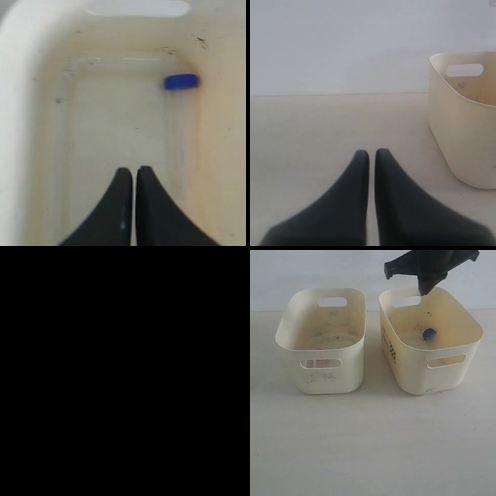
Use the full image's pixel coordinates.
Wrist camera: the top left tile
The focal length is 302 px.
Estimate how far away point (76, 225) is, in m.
0.305
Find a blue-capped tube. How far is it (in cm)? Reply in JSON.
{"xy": [181, 81], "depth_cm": 30.7}
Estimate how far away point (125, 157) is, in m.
0.317
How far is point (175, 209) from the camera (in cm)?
8.6
